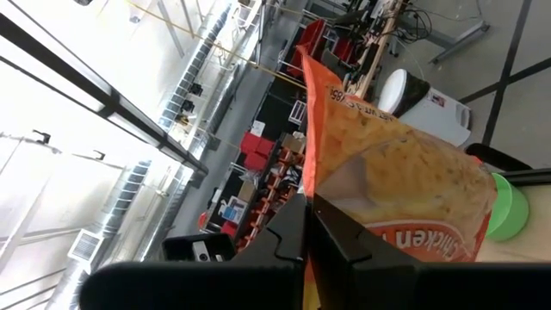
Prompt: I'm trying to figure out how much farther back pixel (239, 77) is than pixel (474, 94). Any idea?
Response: About 8.9 ft further away.

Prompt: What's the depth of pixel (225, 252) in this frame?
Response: Roughly 0.8 ft from the viewpoint.

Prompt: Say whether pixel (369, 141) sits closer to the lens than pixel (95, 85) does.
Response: Yes

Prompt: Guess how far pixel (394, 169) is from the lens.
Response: It's 0.4 ft away.

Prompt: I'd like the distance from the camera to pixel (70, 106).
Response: About 8.4 ft.

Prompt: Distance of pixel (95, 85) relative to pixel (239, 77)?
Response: Around 11.0 ft, point to point.

